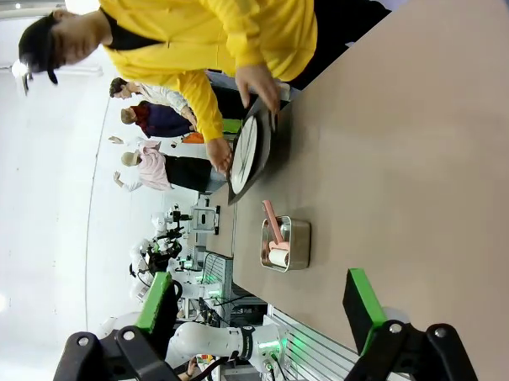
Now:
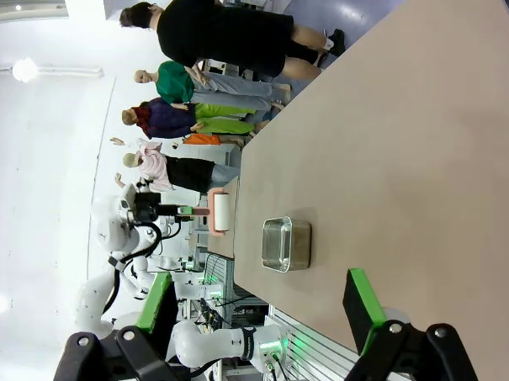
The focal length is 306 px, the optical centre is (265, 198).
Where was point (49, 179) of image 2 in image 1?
[47, 178]
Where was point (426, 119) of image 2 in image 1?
[427, 120]
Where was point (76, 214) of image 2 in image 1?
[75, 213]
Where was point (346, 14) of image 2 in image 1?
hidden
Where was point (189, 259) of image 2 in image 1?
[188, 258]
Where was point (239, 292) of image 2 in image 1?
[237, 291]
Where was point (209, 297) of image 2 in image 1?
[208, 296]
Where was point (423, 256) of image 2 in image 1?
[423, 255]
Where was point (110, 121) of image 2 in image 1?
[109, 120]
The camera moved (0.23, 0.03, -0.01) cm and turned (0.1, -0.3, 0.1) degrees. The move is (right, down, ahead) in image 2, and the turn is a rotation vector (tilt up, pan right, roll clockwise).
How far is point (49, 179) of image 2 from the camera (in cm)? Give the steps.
Match in image 1: (47, 178)
Lens distortion: too large to triangulate
Depth by eye: about 400.4 cm
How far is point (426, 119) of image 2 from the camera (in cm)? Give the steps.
Match in image 1: (427, 120)
Lens distortion: too large to triangulate
Depth by eye: about 38.6 cm
